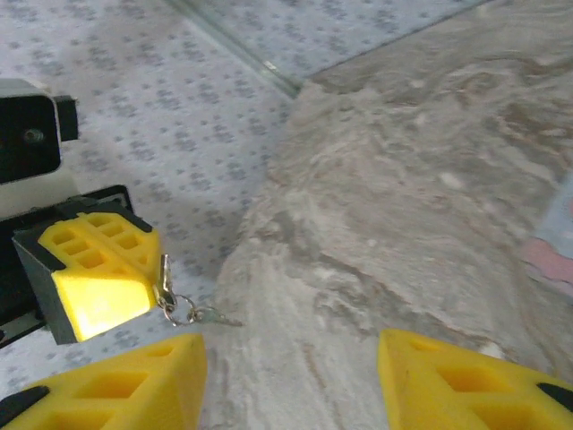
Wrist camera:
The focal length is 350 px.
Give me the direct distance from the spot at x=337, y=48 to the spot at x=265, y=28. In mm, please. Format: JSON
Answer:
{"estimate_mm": 153}
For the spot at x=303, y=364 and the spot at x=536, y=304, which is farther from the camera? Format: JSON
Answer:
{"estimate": "spot at x=303, y=364"}
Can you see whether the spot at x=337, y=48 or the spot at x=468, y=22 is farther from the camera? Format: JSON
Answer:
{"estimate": "spot at x=337, y=48"}
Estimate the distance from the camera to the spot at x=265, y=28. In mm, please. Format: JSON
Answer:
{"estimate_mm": 687}
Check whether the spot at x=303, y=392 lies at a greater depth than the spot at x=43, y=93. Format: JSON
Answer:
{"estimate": true}
